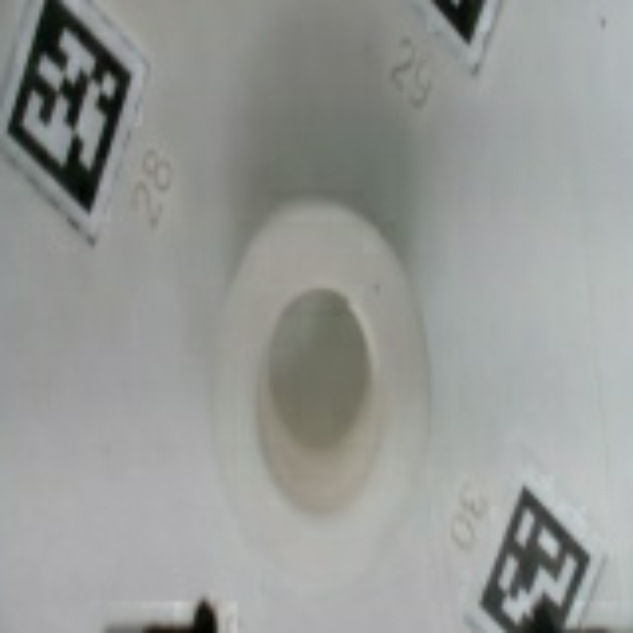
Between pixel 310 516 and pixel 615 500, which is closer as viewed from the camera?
pixel 310 516

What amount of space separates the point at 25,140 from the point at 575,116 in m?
0.13

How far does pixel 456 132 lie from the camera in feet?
0.49

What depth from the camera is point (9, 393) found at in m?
0.15

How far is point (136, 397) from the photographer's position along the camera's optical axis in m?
0.15

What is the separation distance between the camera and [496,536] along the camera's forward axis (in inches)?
6.17

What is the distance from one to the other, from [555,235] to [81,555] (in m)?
0.12

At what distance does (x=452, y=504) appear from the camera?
156 mm

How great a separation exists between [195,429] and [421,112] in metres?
0.07

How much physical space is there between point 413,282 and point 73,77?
3.28 inches

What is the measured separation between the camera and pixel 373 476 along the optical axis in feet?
0.42

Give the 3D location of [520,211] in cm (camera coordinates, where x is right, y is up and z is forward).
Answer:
(4.9, 1.4, 15.0)

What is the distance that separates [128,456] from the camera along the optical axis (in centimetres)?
15.3

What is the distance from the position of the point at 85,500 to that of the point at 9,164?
0.05 metres

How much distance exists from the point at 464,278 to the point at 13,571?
0.12 meters

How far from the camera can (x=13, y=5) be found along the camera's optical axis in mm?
144

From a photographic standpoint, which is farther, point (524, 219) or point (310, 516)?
point (524, 219)

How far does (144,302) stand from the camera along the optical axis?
15.1 cm

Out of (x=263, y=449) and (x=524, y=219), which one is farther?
(x=524, y=219)

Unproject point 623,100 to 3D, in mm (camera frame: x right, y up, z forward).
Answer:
(73, 29, 147)

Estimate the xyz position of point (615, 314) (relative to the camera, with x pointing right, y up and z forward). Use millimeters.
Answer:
(74, 0, 153)
